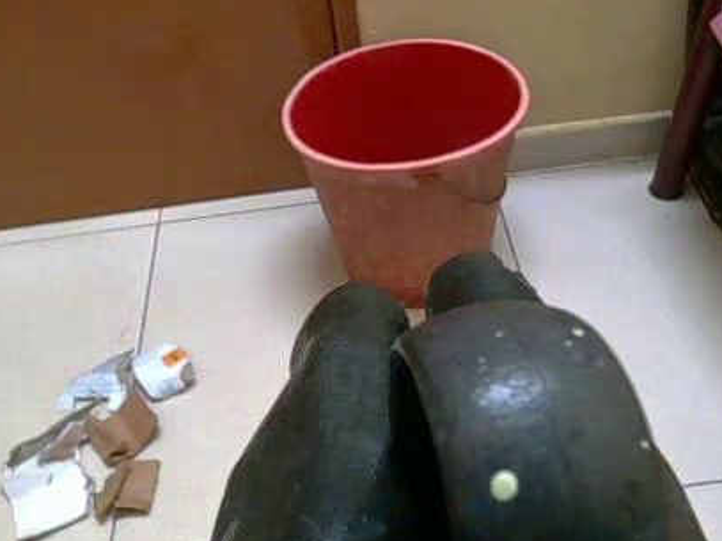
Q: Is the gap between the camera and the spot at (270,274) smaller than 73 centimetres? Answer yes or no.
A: no
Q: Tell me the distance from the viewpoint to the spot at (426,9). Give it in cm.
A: 95.2 centimetres
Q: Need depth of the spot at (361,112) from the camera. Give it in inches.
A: 38.6 inches
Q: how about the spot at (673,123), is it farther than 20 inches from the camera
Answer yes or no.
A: yes
